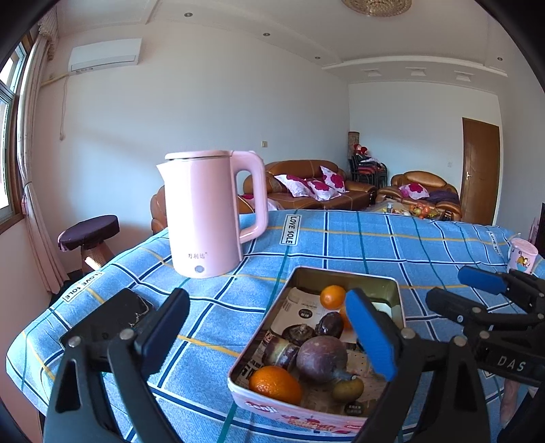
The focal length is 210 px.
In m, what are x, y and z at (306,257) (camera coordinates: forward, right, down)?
(0.392, 0.075, 0.046)

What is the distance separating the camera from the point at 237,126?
236.7 cm

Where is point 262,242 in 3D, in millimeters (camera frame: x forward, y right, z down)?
(449, -9, 21)

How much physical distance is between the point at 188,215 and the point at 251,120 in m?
2.60

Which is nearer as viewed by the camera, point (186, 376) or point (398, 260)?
point (186, 376)

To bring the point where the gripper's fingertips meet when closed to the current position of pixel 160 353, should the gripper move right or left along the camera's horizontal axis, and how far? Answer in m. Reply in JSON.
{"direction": "left", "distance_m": 0.045}

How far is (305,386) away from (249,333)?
9.7cm

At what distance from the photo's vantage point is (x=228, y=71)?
2.02 meters

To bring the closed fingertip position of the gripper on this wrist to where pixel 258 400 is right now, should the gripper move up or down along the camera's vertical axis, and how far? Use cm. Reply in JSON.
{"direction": "down", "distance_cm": 9.1}

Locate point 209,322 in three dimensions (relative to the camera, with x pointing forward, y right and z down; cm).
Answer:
(24.0, -7.2, 11.3)

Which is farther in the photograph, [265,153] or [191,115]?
[265,153]

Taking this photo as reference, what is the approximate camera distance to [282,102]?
2.69 meters

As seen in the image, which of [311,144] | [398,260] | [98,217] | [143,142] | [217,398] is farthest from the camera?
[311,144]

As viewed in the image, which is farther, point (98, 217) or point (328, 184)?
point (328, 184)

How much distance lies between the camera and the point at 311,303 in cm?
28.0

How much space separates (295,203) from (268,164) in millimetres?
975

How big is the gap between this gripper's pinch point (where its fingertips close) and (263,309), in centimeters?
15.9

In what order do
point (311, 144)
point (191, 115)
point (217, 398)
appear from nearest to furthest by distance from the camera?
point (217, 398)
point (191, 115)
point (311, 144)

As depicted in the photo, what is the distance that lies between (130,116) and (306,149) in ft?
8.76

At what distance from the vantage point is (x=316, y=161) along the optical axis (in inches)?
124.95

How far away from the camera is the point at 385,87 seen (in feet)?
10.05

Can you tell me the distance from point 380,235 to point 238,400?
1.368 feet

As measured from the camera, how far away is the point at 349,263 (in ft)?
1.20

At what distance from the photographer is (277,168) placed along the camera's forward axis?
264.2 centimetres

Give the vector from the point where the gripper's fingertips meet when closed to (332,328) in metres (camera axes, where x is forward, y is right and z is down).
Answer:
(0.068, 0.071, 0.067)

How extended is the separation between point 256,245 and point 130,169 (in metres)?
1.96

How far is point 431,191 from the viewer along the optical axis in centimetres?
267.4
